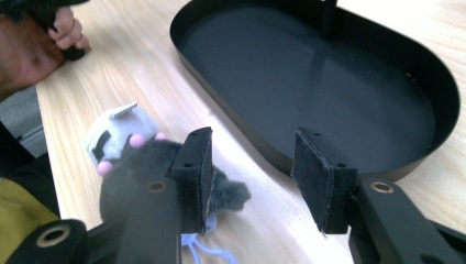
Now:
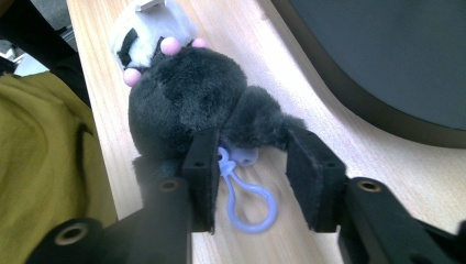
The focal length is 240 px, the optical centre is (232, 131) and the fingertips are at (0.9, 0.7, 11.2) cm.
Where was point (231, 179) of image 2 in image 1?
[195, 246]
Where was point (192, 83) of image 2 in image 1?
[156, 166]
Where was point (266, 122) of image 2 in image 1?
[216, 189]
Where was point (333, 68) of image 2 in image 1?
[264, 142]
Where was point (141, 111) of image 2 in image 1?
[113, 195]
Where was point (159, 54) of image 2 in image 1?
[128, 147]
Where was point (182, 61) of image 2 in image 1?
[147, 150]
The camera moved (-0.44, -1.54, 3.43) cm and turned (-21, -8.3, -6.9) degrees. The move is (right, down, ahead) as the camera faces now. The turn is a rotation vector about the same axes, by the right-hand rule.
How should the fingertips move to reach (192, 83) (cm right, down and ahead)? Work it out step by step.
Match in image 1: (156, 166)
Lens distortion: small, but the shift is too small to rely on once the turn is undone
Depth ~ 12.3 cm
Right of the camera = (x - centre x) * depth / focal length = (192 - 232) * 12.3 / 240 = -2.0 cm
Down from the camera = (y - centre y) * depth / focal length = (83 - 131) * 12.3 / 240 = -2.5 cm
Offset = (right, down, depth) - fingertips = (-2.0, -2.5, 12.3) - (0.9, 0.7, 11.2) = (-2.9, -3.2, 1.1) cm
Is that point where the fingertips would close? no
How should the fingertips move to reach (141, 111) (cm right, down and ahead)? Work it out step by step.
Match in image 1: (113, 195)
Lens distortion: small
Corrected for the turn = (113, 195) rotated by (21, 8.3, 6.9) degrees = (154, 93)
Disparity in y = 93 - 111 = -18 px
Pixels from centre = 93 - 131 = -38 px
Depth = (focal length * move down - pixels from centre * move ahead) / disparity = (240 * (-1.54) - (-38) * 3.43) / (-18) = (-369.6 - (-130.34)) / (-18) = -239.26 / (-18) = 13.3 cm
Right of the camera = (x - centre x) * depth / focal length = (141 - 232) * 13.3 / 240 = -5.0 cm
Down from the camera = (y - centre y) * depth / focal length = (111 - 131) * 13.3 / 240 = -1.1 cm
Offset = (right, down, depth) - fingertips = (-5.0, -1.1, 13.3) - (0.9, 0.7, 11.2) = (-5.9, -1.8, 2.1) cm
Is that point where the fingertips would close? no
